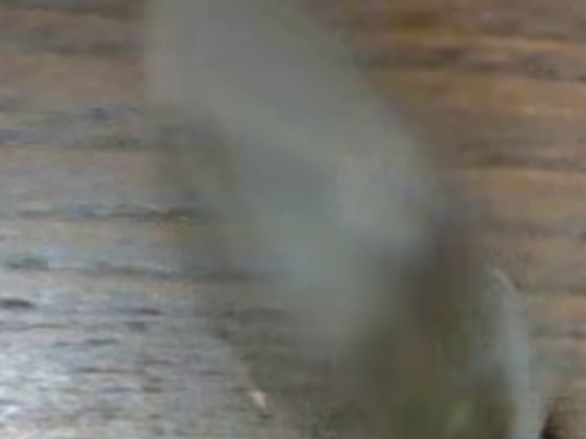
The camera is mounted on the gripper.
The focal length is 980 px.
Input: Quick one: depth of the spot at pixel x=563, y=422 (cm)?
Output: 9.1 cm
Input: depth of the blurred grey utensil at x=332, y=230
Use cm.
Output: 8.3 cm
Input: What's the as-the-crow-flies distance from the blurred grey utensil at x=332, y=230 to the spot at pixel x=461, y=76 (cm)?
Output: 1.7 cm
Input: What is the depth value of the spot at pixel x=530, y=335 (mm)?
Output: 86 mm
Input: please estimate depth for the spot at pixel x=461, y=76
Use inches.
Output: 2.9 in
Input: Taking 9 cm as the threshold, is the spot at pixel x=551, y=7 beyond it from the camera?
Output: no
